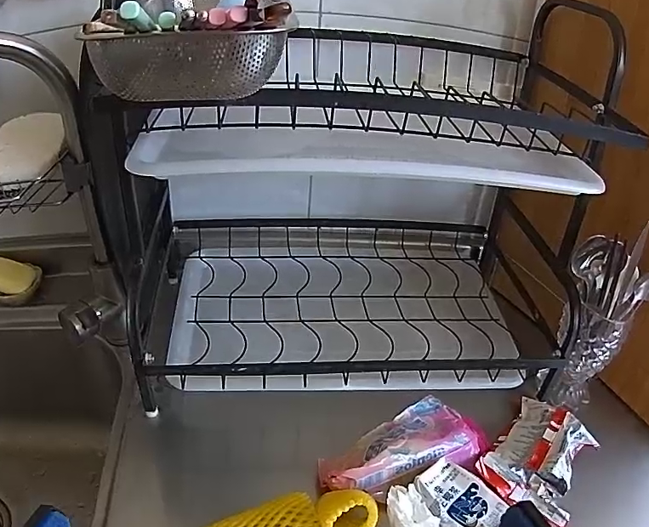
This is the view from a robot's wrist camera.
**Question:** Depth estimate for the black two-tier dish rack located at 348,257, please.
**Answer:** The camera is 66.0 cm from the black two-tier dish rack located at 348,257.

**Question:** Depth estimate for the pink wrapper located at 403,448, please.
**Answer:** The camera is 42.5 cm from the pink wrapper located at 403,448.

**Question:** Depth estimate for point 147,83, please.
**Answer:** The camera is 26.3 cm from point 147,83.

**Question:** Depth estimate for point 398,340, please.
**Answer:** The camera is 53.4 cm from point 398,340.

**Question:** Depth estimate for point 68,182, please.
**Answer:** The camera is 46.3 cm from point 68,182.

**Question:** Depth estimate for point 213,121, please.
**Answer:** The camera is 39.7 cm from point 213,121.

